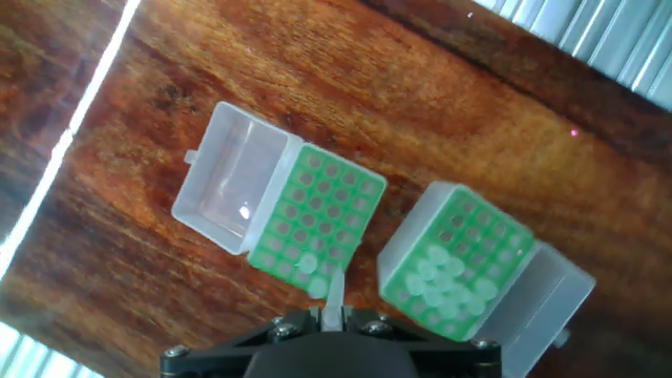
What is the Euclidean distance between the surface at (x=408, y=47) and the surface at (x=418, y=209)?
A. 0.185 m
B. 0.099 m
A
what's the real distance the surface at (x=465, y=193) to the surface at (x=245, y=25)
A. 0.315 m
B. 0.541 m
A
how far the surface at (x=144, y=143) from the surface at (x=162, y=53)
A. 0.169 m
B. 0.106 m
B
